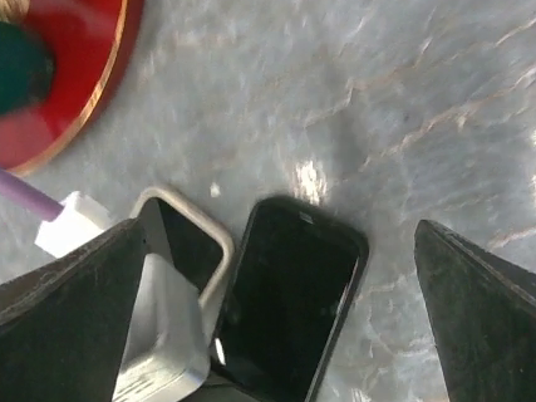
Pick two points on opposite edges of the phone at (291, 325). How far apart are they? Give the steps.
Real span ~ 7.3 cm
Edge pixels: (225, 301), (334, 342)
Span in the image = sqrt((334 - 225)**2 + (342 - 301)**2) = 116 px
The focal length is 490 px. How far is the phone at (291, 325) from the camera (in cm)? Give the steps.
Distance from the camera = focal length * real span / span in the image = 490 * 7.3 / 116 = 30.8 cm
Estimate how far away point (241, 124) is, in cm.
31.1
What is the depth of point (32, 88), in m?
0.342
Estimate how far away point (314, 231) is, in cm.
28.8
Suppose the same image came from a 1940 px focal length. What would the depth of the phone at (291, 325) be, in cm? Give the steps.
Distance from the camera = focal length * real span / span in the image = 1940 * 7.3 / 116 = 122.1 cm
